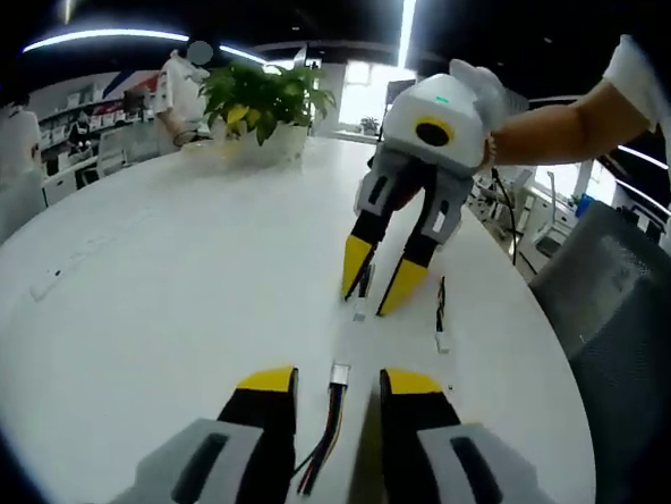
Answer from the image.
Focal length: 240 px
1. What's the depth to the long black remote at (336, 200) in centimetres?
I don't see the long black remote anywhere in the frame.
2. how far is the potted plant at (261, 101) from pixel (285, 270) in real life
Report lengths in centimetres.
The distance is about 48.2 centimeters.
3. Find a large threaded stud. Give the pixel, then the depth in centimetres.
I can't find the large threaded stud in this picture.
